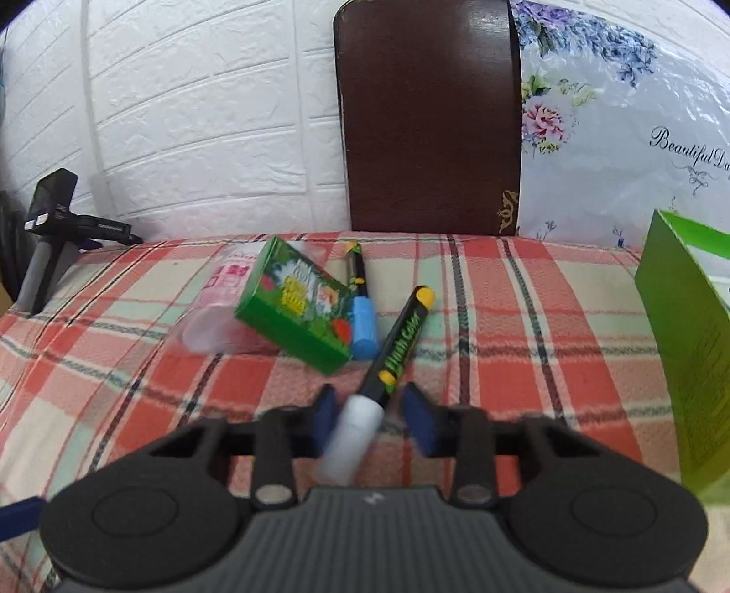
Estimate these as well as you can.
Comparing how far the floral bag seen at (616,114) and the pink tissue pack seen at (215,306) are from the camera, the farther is the floral bag.
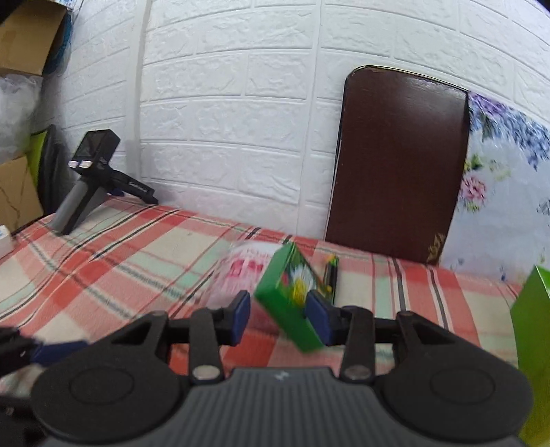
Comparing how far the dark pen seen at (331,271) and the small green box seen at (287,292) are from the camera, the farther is the dark pen.
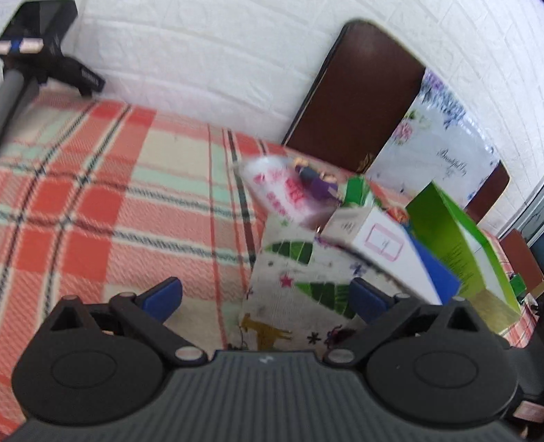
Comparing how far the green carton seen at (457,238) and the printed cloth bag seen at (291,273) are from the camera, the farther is the green carton.
